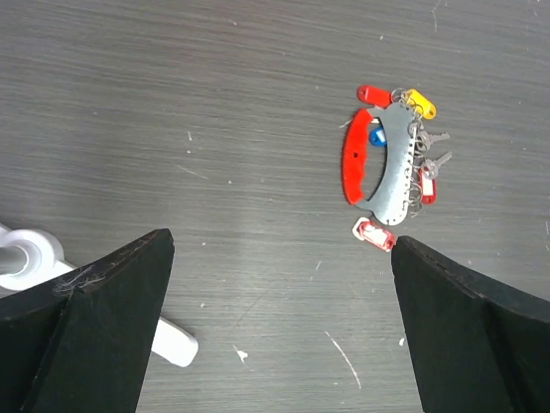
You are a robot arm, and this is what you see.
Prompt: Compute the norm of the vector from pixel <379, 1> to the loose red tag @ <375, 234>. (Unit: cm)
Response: Around 29.8 cm

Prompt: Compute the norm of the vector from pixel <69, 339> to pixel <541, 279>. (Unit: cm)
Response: Around 58.1 cm

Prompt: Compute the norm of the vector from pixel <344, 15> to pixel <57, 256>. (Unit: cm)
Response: Around 42.3 cm

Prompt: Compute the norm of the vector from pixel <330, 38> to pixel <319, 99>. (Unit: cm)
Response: Around 8.0 cm

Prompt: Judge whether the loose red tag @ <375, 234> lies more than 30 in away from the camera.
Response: No

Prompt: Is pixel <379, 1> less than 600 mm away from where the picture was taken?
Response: Yes

